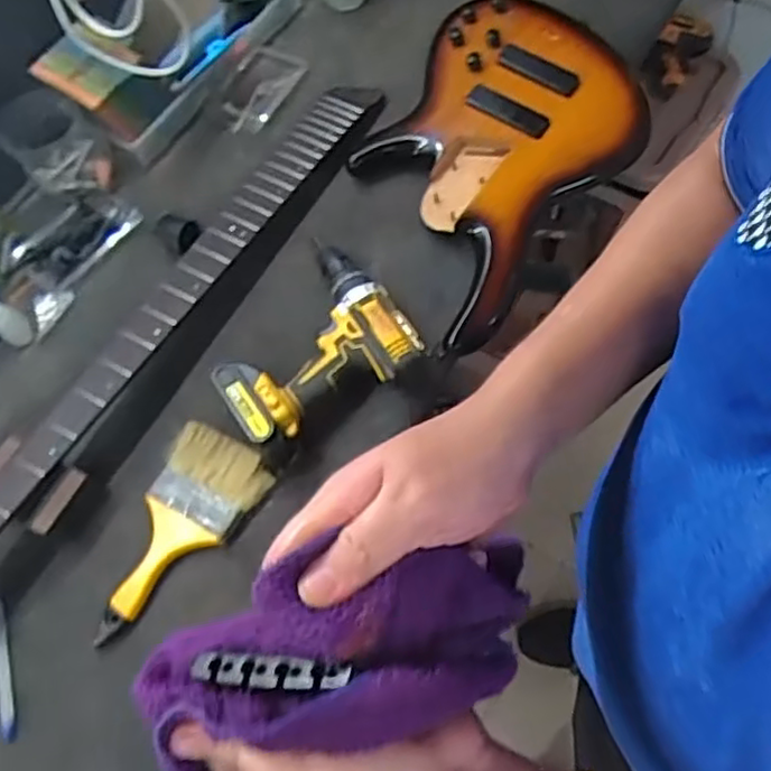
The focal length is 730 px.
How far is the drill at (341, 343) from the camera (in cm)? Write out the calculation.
Edge pixels: (226, 407), (388, 292)
Real span ≈ 21.4 cm
Apparent span = √((388 - 226)² + (407 - 292)²) = 199 px
Distance from the camera = focal length · real span / apparent span = 730 · 21.4 / 199 = 78.5 cm
